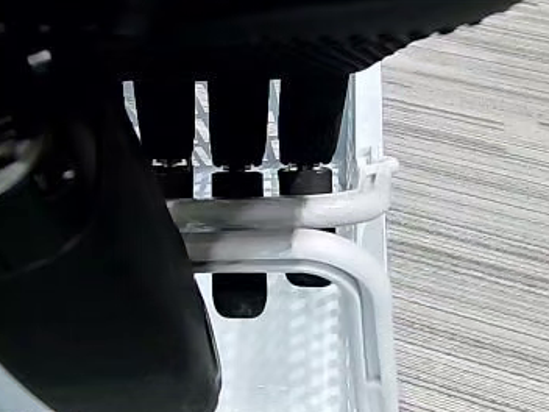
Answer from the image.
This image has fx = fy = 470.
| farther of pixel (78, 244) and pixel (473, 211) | Pixel (473, 211) |
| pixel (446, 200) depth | 859 millimetres |
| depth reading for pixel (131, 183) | 66 millimetres |
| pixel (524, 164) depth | 926 millimetres |
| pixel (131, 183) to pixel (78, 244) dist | 12 millimetres |
